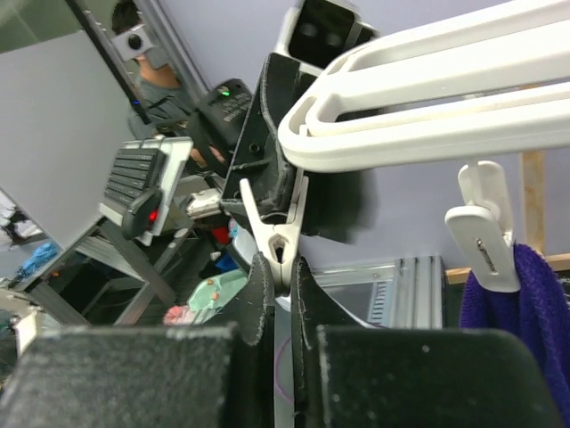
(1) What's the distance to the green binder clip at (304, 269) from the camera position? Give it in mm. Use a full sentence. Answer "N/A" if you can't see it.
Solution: N/A
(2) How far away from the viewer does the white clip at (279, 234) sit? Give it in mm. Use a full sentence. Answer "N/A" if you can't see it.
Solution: Measured from the camera, the white clip at (279, 234) is 143 millimetres away.
